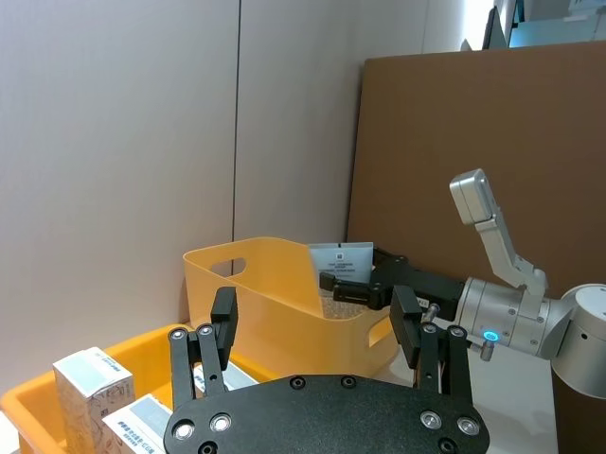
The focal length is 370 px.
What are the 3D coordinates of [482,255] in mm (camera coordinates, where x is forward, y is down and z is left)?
(830, 61, -403)

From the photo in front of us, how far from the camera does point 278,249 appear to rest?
67.8cm

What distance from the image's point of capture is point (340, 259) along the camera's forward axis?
44.2 cm

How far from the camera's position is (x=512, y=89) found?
0.745 meters

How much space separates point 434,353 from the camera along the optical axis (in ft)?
0.501

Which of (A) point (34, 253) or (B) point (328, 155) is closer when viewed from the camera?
(A) point (34, 253)

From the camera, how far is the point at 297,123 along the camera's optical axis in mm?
754

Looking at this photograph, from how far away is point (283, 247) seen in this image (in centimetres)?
67.2

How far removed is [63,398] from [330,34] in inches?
30.71

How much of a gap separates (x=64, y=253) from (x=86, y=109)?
0.163 m

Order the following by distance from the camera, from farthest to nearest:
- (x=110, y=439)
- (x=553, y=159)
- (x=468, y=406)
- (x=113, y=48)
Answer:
(x=553, y=159) > (x=113, y=48) > (x=110, y=439) > (x=468, y=406)

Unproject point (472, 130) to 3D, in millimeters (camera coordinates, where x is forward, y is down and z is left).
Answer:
(802, -214, -367)

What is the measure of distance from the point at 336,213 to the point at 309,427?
2.855 ft

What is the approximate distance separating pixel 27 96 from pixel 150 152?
146 mm

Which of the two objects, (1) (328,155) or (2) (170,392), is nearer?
(2) (170,392)

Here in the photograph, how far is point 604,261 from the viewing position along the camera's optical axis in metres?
0.707

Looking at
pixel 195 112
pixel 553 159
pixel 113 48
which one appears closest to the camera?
pixel 113 48

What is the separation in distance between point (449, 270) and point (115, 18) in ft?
2.618

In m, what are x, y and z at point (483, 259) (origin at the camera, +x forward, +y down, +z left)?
(0.830, 0.069, -0.406)

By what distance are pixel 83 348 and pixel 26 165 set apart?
0.229m

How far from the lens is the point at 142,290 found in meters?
0.513

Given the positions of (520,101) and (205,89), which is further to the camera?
(520,101)

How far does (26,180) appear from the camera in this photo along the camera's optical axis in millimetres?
370
